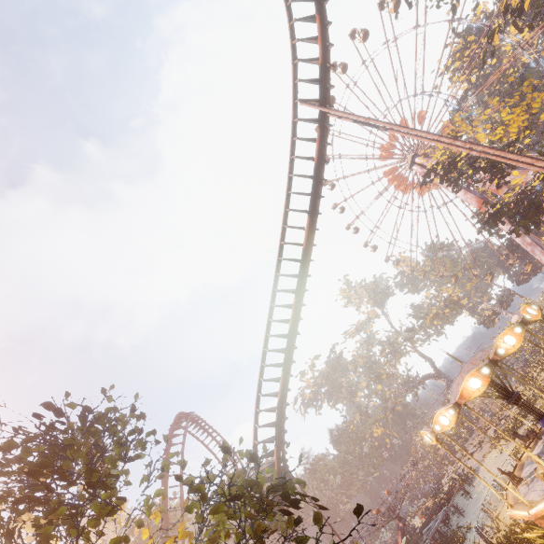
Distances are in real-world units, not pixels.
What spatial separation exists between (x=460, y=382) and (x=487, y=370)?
2818 millimetres

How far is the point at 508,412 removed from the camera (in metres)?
34.5

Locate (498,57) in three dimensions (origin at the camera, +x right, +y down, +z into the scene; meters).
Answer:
(43.01, -40.70, 58.07)

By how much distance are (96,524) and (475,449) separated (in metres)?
44.7

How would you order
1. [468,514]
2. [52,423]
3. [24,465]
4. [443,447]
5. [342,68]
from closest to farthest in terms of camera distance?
[24,465], [52,423], [443,447], [468,514], [342,68]

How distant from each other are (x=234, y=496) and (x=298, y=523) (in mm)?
1006

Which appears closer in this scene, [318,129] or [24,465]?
[24,465]

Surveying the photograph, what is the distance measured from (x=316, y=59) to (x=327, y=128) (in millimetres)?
3146

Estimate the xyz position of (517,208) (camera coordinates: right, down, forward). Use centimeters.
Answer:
(2128, -549, 2642)

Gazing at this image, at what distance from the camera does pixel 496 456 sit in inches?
964

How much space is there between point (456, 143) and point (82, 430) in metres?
12.7

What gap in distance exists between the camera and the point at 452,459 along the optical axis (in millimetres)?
41728

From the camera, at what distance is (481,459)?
28729 mm

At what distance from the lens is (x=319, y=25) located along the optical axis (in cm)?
1401

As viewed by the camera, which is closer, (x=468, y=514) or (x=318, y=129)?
(x=318, y=129)

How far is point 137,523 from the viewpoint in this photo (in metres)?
4.22

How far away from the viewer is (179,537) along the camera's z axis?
5.47m

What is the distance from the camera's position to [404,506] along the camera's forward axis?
47174mm

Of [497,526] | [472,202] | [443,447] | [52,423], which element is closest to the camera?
[52,423]

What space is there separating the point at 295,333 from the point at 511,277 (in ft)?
247

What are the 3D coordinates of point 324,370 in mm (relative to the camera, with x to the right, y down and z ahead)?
(9854, 18731, 56441)

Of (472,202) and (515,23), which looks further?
(472,202)

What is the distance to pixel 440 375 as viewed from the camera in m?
58.8
